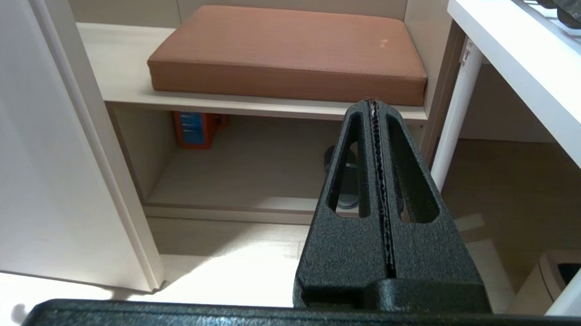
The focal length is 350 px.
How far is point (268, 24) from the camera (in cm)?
103.2
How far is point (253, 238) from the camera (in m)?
1.02
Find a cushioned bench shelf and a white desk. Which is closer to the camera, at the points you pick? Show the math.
Cushioned bench shelf: pixel (286, 49), depth ≈ 90.3 cm
White desk: pixel (560, 90), depth ≈ 37.1 cm
Comparison: 37.1 < 90.3
Closer to the camera: white desk
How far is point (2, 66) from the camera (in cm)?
53.6
